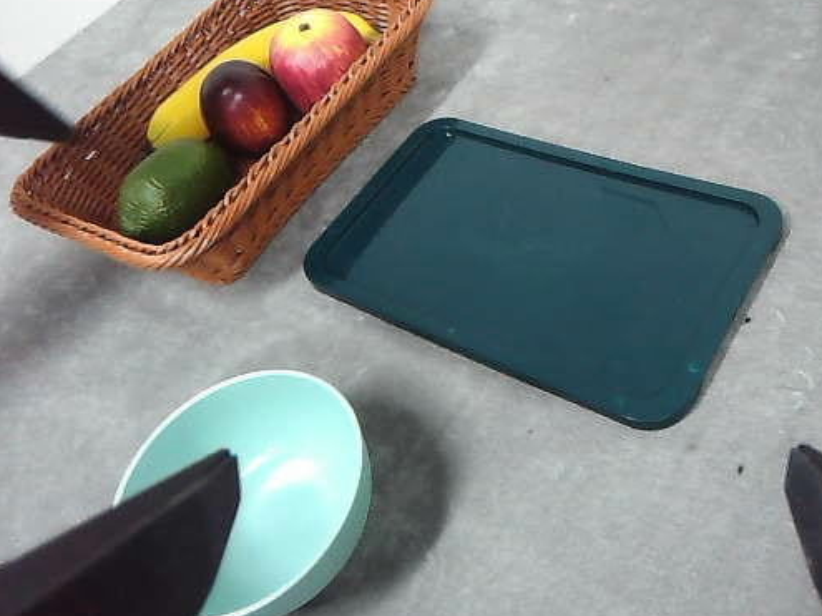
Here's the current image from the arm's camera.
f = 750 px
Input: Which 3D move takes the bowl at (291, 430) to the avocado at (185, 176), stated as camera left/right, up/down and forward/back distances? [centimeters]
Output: 9.8 centimetres to the left, then 14.8 centimetres up, then 9.7 centimetres forward
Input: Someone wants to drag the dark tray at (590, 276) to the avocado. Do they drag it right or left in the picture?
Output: left
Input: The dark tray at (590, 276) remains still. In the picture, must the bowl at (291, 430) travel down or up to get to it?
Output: up
